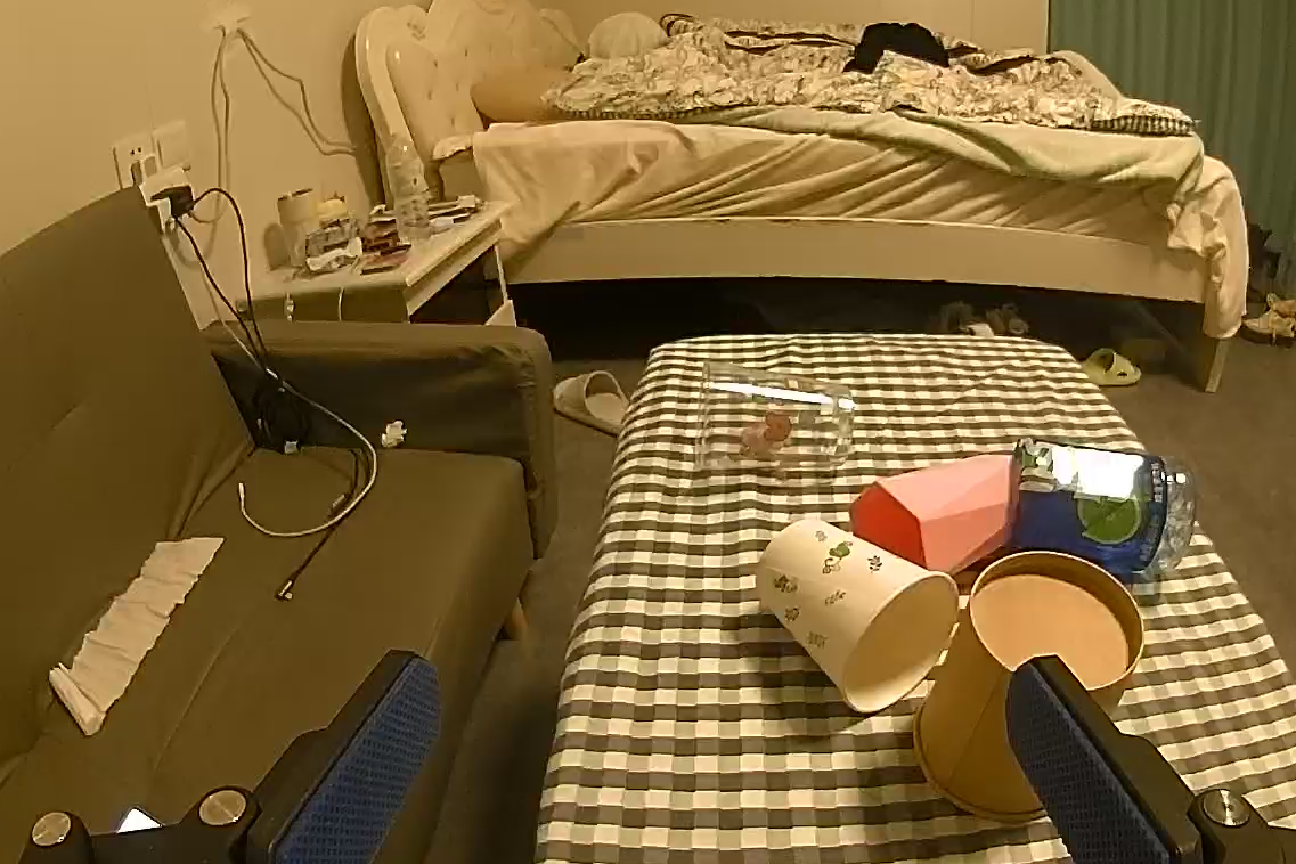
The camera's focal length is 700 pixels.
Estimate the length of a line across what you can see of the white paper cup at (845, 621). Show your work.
Real span: about 6.1 cm
Edge pixels: (823, 672), (878, 547)
Apparent span = sqrt((878 - 823)^2 + (672 - 547)^2) = 137 px
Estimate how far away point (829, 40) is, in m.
1.96
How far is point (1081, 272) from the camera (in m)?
1.44
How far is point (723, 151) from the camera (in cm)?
139.8
